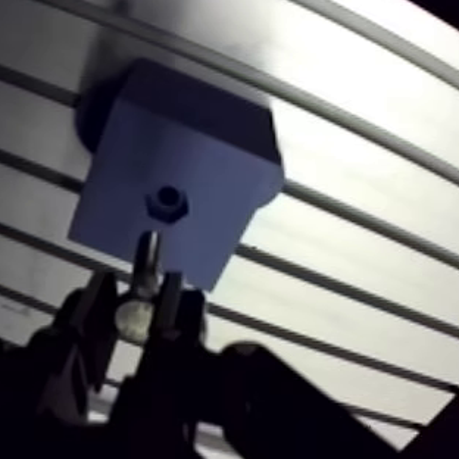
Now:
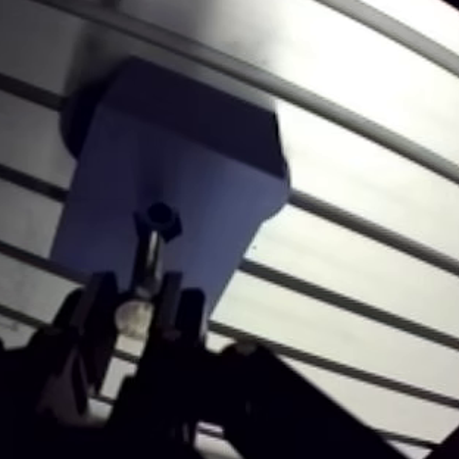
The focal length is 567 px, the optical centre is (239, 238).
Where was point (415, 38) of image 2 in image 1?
[397, 42]
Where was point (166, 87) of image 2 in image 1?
[174, 85]
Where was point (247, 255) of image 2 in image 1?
[243, 240]
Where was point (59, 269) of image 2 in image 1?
[70, 257]
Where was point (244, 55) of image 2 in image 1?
[243, 57]
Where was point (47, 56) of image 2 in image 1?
[63, 57]
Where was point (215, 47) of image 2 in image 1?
[217, 50]
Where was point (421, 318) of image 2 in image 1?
[406, 301]
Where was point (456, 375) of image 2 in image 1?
[441, 357]
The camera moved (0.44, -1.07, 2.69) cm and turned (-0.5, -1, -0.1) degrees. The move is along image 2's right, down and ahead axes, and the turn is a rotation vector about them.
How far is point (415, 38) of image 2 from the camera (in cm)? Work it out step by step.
Match in image 1: (397, 42)
Lens distortion: too large to triangulate
Depth ≈ 24.9 cm
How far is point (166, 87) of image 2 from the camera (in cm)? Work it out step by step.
Match in image 1: (174, 85)
Lens distortion: too large to triangulate
Depth ≈ 23.2 cm
